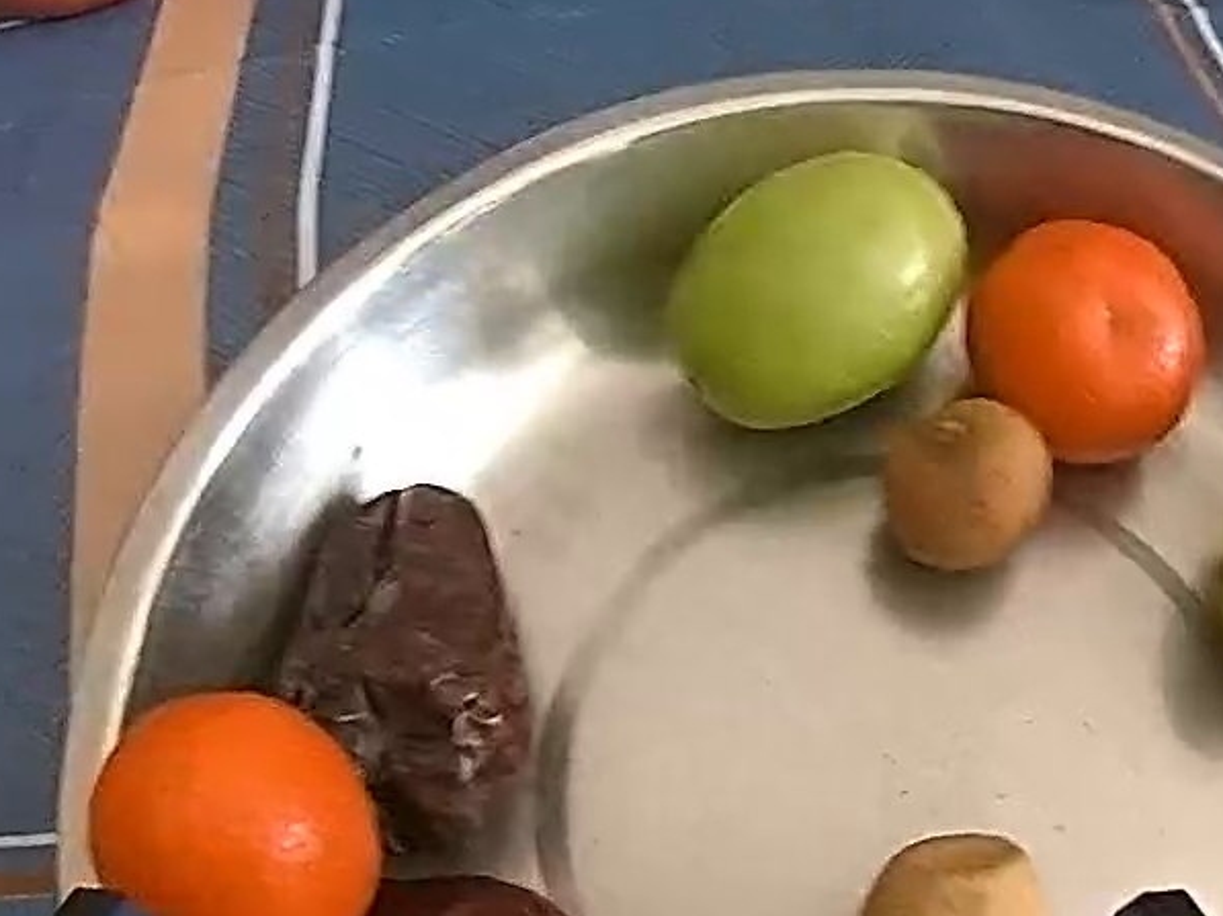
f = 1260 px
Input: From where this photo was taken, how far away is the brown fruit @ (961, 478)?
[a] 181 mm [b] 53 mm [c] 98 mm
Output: [a] 181 mm
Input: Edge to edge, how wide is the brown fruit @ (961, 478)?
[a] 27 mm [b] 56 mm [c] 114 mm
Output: [a] 27 mm
